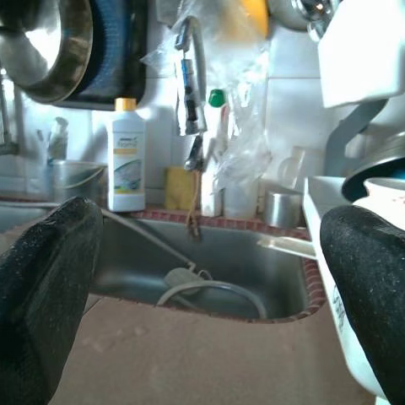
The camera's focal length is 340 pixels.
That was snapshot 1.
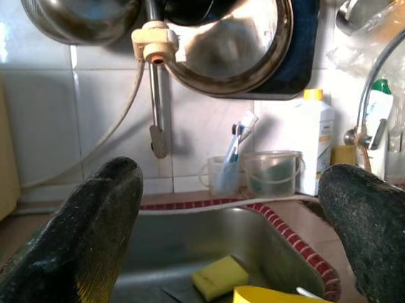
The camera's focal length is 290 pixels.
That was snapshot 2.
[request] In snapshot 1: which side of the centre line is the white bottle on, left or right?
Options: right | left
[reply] left
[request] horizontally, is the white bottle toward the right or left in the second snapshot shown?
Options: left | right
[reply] right
